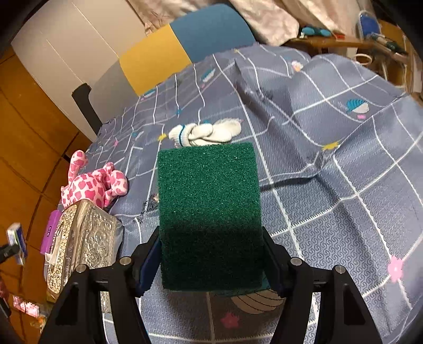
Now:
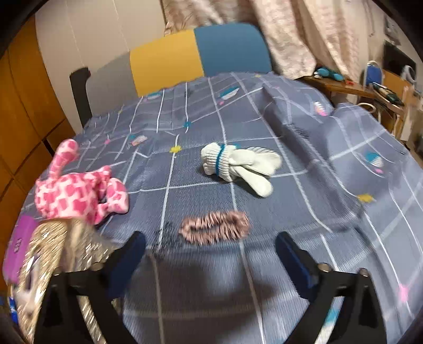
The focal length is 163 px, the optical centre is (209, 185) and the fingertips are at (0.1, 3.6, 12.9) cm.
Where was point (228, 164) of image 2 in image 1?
[188, 139]
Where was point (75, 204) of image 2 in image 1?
[86, 193]
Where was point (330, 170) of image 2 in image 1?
[294, 124]
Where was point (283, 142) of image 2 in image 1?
[248, 109]
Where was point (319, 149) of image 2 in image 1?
[284, 106]
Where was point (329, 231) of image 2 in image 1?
[283, 185]
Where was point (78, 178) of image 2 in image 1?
[87, 175]
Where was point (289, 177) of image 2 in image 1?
[250, 139]
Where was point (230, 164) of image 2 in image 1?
[190, 139]
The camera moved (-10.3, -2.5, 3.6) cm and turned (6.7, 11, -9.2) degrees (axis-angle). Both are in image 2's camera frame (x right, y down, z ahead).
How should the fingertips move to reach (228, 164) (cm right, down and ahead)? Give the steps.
Match in image 1: (188, 139)
Lens distortion: small
Corrected for the turn = (188, 139) rotated by (-6.7, -11, 9.2) degrees = (162, 152)
Disparity in x = 162 - 228 = -66 px
Pixels from centre = 162 - 209 = -47 px
Depth = (focal length * move right - pixels from centre * move ahead) / disparity = (163 * (-10.3) - (-47) * 3.6) / (-66) = (-1678.9 - (-169.2)) / (-66) = -1509.7 / (-66) = 22.9 cm
Right of the camera = (x - centre x) * depth / focal length = (228 - 209) * 22.9 / 163 = 2.7 cm
Down from the camera = (y - centre y) * depth / focal length = (164 - 185) * 22.9 / 163 = -3.0 cm
Offset = (right, down, depth) - fingertips = (2.7, -3.0, 22.9) - (0.1, 3.6, 12.9) = (2.6, -6.6, 10.0) cm
If I closed now, would that point be between the fingertips? no
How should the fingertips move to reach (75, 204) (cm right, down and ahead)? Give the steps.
Match in image 1: (86, 193)
Lens distortion: too large to triangulate
Estimated depth: about 16.2 cm
Right of the camera: about -18.1 cm
Down from the camera: about 2.6 cm
Offset = (right, down, depth) - fingertips = (-18.1, 2.6, 16.2) - (0.1, 3.6, 12.9) = (-18.2, -1.0, 3.3) cm
If I closed now, would that point be between the fingertips? no
